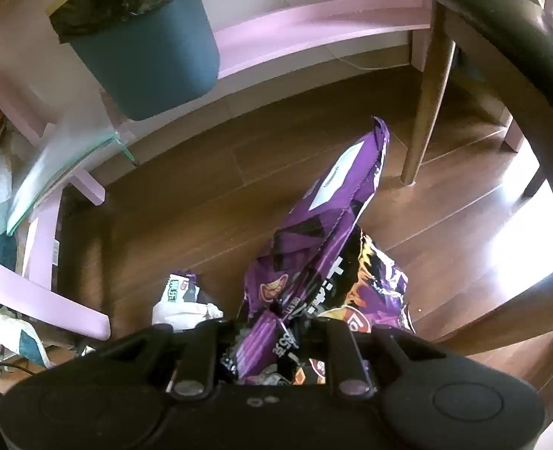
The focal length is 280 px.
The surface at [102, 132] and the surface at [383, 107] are 0.654 m apart.
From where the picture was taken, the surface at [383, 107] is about 0.648 m away.
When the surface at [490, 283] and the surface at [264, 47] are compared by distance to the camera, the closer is the surface at [490, 283].
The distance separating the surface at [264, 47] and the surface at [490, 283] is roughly 0.621 m.
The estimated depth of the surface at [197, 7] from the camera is 0.350 m.
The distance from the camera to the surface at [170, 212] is 0.625 m.
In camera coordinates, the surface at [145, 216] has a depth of 0.641 m.
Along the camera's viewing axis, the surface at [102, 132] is 0.419 m out.
